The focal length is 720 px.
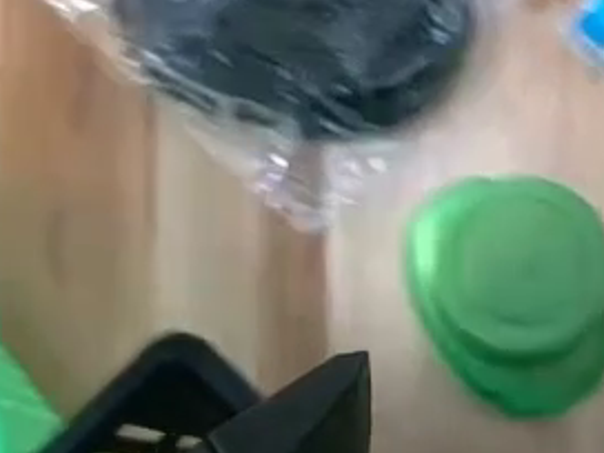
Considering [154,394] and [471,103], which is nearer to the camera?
[154,394]

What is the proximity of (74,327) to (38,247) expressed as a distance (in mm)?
23

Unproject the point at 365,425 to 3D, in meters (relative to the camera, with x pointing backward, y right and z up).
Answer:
(-0.099, 0.009, -0.027)

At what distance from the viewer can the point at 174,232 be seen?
0.196 m

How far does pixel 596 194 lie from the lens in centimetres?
17.6

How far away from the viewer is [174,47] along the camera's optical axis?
0.200m

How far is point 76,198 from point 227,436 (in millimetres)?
136

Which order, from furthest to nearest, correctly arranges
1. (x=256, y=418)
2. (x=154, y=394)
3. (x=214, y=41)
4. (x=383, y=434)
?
1. (x=214, y=41)
2. (x=383, y=434)
3. (x=154, y=394)
4. (x=256, y=418)

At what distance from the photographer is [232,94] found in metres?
0.195

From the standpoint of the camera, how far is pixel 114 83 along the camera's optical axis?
21.0cm

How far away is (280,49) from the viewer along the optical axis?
193mm

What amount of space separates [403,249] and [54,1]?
0.119 metres

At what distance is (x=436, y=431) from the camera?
169 mm

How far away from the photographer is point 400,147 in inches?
7.47

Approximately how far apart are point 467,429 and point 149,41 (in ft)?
0.422

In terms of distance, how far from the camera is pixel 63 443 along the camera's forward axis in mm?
131

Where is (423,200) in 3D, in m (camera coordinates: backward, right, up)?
(-0.185, 0.031, 0.007)

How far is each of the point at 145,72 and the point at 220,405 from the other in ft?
0.343

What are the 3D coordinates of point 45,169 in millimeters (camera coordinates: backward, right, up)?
(-207, -64, 14)

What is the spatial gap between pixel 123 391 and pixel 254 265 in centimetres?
6.3

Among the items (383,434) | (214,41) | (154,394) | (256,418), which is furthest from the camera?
(214,41)

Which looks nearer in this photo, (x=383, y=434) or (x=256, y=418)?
(x=256, y=418)

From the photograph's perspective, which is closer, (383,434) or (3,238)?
(383,434)
